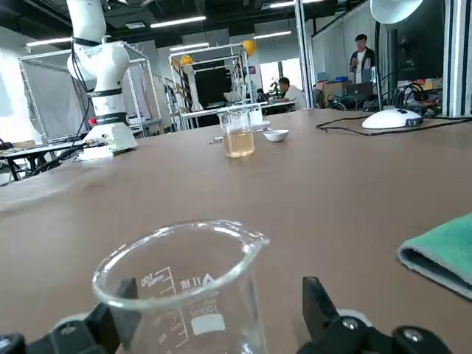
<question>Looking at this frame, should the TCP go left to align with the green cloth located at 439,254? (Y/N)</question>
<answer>N</answer>
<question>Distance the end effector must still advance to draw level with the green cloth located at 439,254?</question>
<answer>That'd be 2.2 centimetres.</answer>
